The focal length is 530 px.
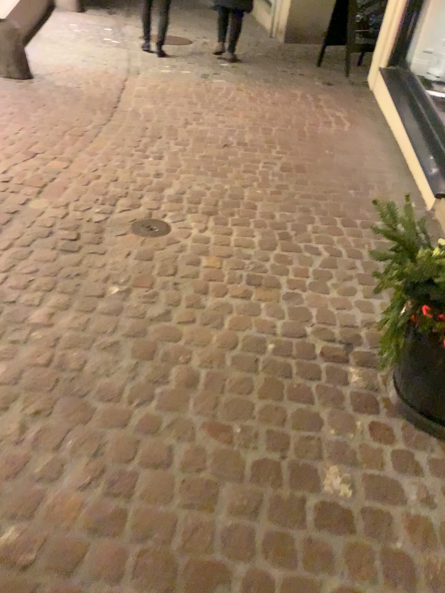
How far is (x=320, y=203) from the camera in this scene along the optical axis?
3.11 metres

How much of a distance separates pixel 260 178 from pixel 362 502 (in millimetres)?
2322

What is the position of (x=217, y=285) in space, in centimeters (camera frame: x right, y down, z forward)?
(-2, -5, 226)

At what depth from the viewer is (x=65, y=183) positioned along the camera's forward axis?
2.98 meters

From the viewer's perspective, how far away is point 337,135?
4284 mm

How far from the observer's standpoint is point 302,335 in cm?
203

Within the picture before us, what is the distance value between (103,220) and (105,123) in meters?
1.65

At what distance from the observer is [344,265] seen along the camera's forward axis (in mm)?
2522

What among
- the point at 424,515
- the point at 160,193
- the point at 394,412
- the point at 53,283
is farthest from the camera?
the point at 160,193

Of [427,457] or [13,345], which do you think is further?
[13,345]

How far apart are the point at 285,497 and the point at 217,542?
0.23m

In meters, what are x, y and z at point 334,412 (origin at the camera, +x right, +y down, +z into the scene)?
(0.36, 0.37, 1.71)

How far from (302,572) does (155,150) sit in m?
2.94

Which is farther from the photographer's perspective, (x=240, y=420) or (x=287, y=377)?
(x=287, y=377)

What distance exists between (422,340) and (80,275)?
137cm

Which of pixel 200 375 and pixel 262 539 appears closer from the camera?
pixel 262 539

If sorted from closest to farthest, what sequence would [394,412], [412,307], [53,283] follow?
[412,307] < [394,412] < [53,283]

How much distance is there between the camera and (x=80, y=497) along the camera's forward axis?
135 centimetres

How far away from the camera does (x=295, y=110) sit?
4804 mm

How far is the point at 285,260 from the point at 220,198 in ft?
2.41

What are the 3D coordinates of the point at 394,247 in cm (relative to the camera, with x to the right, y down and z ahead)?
(52, -15, 159)

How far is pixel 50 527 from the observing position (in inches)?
50.3

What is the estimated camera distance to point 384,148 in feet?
13.5
